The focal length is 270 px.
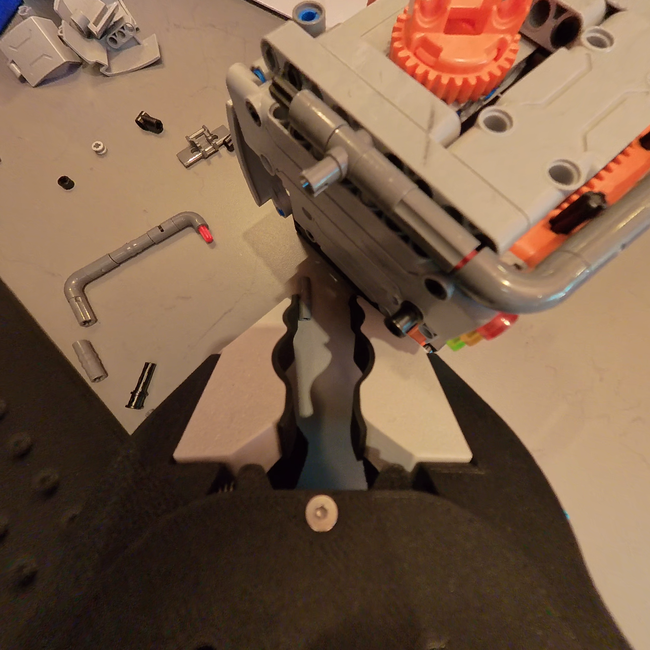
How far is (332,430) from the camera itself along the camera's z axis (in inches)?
5.48

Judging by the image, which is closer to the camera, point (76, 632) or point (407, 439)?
point (76, 632)

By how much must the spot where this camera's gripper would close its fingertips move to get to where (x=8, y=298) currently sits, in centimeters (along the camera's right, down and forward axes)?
(-17.9, 0.0, 0.2)

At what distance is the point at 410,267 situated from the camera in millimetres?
66

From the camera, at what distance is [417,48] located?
0.060m

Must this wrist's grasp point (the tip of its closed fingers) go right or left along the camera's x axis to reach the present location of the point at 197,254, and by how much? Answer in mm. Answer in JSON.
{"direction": "left", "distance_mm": 77}

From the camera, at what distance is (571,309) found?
151mm

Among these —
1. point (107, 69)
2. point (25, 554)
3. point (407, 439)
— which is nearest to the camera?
point (407, 439)

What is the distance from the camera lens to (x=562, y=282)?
47 millimetres

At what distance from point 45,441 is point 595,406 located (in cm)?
26.4

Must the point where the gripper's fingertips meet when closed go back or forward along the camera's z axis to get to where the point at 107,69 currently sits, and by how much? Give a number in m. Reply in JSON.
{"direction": "forward", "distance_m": 0.046}

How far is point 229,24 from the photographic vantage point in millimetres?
210

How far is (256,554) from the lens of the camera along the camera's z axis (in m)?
0.044

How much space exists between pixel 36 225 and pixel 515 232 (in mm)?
252

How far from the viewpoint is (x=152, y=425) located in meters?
0.069

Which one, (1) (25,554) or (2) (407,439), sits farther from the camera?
(1) (25,554)

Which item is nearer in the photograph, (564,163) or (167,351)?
(564,163)

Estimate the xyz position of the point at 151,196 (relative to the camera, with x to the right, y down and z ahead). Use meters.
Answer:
(-0.111, -0.083, 0.175)

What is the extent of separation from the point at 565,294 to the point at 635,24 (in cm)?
6.2

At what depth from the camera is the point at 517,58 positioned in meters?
0.062

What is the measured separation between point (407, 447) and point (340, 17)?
296mm

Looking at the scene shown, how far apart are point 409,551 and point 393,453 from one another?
23 millimetres

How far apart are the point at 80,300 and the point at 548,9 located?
0.707ft

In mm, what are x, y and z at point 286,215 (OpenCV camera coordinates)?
(-19, -55, 138)

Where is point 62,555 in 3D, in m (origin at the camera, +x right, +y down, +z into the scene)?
(-0.106, 0.093, 0.110)

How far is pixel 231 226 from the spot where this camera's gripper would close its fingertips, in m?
0.076

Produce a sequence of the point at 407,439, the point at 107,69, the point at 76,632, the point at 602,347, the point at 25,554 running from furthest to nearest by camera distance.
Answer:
the point at 107,69
the point at 602,347
the point at 25,554
the point at 407,439
the point at 76,632
